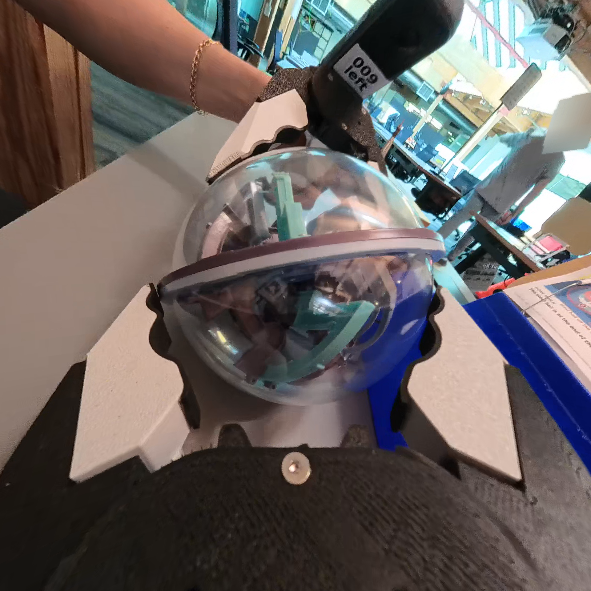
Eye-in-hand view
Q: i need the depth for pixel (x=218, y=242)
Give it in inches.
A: 4.5
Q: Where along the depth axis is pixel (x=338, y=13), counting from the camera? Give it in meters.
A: 4.608
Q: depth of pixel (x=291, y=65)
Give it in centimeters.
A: 423.2
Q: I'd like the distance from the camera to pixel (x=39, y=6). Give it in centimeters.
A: 23.7
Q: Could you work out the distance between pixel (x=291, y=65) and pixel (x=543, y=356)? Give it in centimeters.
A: 562.9
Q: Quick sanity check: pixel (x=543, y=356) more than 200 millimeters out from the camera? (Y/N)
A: Y
